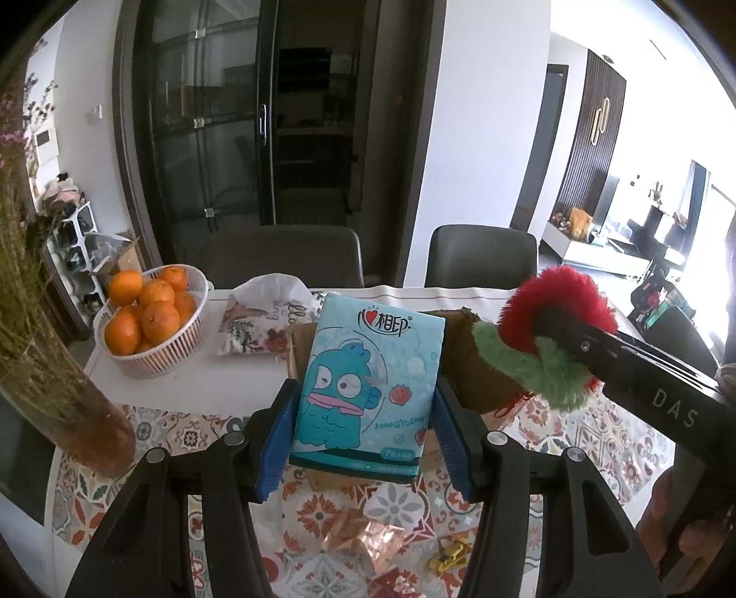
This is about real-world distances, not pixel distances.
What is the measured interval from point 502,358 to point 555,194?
9.660 feet

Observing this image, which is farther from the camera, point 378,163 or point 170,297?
point 378,163

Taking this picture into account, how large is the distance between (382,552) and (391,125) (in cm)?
161.0

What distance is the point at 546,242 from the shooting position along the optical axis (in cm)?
234.8

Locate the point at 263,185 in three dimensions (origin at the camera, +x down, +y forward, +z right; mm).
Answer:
(-641, 1257, -510)

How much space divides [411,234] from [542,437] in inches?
49.24

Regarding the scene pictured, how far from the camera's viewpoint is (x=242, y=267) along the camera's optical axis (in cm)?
56.5

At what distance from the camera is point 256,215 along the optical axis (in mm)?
1384

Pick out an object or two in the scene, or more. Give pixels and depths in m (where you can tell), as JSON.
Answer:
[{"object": "open cardboard box", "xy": [479, 364]}, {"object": "toy", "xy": [548, 341], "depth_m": 0.122}, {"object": "light blue tissue pack", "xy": [368, 382], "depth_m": 0.104}, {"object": "floral tissue pouch", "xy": [258, 322], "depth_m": 0.432}]

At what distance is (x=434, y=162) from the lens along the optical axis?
3.897ft

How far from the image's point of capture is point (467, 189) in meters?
1.299

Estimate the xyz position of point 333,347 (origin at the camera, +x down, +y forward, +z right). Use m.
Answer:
(0.013, 0.107, -0.012)

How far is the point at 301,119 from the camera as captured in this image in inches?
96.87

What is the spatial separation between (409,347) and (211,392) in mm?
398

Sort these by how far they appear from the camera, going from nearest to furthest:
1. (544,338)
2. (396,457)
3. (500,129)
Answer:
(396,457) < (544,338) < (500,129)

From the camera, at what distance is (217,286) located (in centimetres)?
57.1

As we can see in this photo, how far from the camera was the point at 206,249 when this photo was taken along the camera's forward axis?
1.765ft

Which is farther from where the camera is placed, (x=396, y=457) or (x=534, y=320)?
(x=534, y=320)
